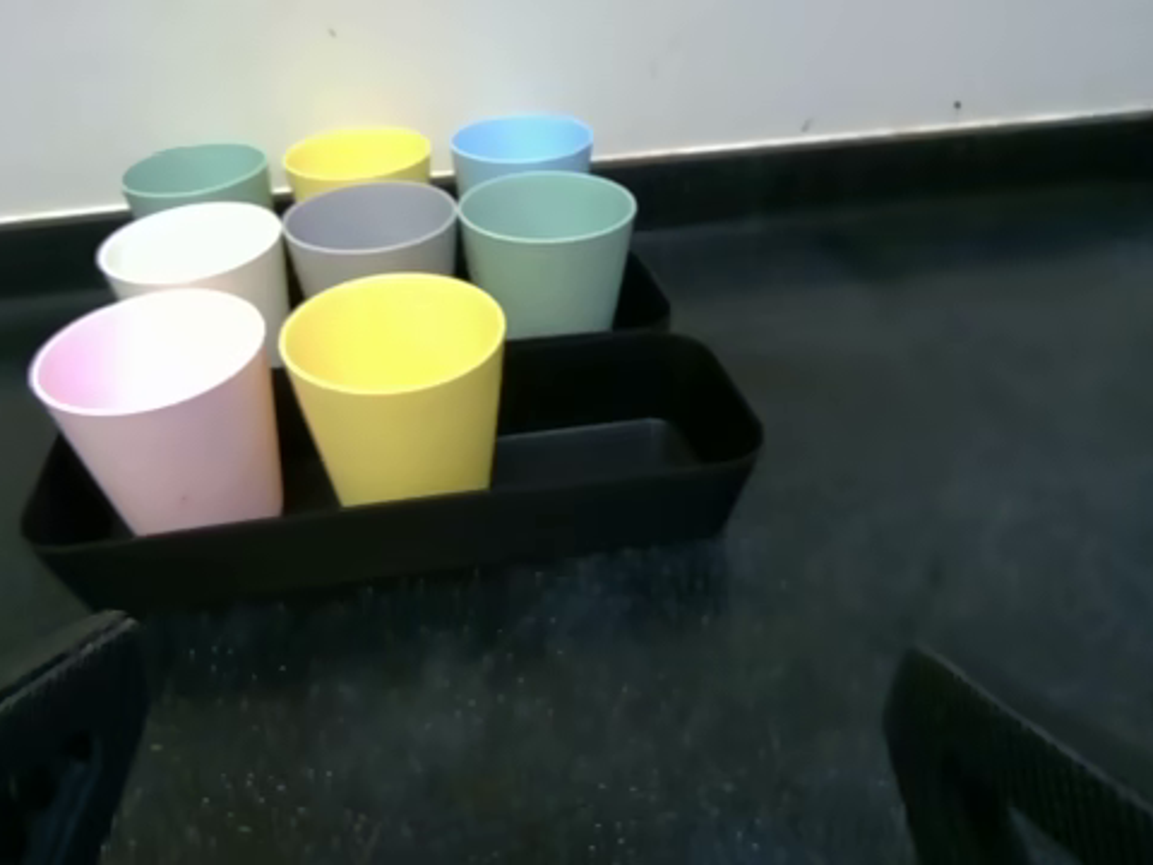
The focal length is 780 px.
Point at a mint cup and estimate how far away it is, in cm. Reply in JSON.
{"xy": [548, 219], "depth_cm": 35.9}
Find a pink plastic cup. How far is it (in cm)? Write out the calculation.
Position in the image: (147, 380)
Opposite edges: (138, 296), (172, 529)
Size in the image = √((172 − 138)² + (529 − 296)²) = 235 px
True size ≈ 8.4 cm
Depth = focal length × true size ÷ size in the image = 780 × 8.4 ÷ 235 = 27.9 cm
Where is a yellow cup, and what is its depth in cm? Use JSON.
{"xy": [392, 337], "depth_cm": 29.2}
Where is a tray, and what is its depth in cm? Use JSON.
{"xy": [628, 424], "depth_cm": 34.3}
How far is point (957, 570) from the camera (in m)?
0.281
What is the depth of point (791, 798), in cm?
21.9
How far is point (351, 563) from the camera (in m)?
0.276
